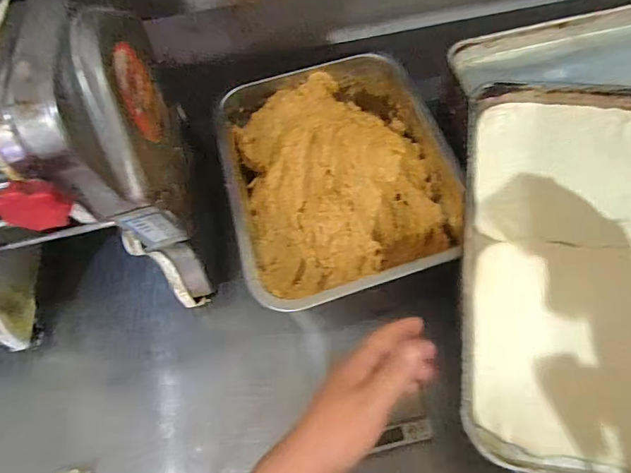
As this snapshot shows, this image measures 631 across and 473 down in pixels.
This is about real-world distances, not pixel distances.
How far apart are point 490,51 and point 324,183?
296 mm

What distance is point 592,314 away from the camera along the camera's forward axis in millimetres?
363

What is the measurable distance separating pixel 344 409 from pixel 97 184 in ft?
0.858

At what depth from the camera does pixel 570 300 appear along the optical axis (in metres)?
0.371

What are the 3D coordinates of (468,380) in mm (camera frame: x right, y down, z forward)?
(123, 114, 338)

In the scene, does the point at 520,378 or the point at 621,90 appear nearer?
the point at 520,378

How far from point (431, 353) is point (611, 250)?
20.3cm

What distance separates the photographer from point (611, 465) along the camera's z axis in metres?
0.310

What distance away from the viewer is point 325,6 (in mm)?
854

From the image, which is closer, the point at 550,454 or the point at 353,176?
the point at 550,454

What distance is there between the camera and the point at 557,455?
0.321 meters

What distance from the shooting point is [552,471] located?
29.6 cm

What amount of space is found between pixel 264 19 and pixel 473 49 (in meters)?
0.454

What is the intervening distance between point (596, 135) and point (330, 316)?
1.279ft

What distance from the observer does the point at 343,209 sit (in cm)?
55.5

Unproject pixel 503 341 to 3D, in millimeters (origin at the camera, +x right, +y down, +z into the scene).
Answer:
(161, 89, 358)

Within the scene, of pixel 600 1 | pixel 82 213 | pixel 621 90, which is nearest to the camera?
pixel 82 213

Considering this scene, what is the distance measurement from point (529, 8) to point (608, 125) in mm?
603

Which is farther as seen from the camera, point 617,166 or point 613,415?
point 617,166

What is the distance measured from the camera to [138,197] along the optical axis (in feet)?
1.314

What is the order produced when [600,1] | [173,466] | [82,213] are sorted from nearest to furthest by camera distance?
[82,213] < [600,1] < [173,466]

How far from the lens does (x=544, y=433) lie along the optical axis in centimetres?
32.9

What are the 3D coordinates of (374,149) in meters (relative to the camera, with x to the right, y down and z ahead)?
(0.083, -0.118, 0.586)
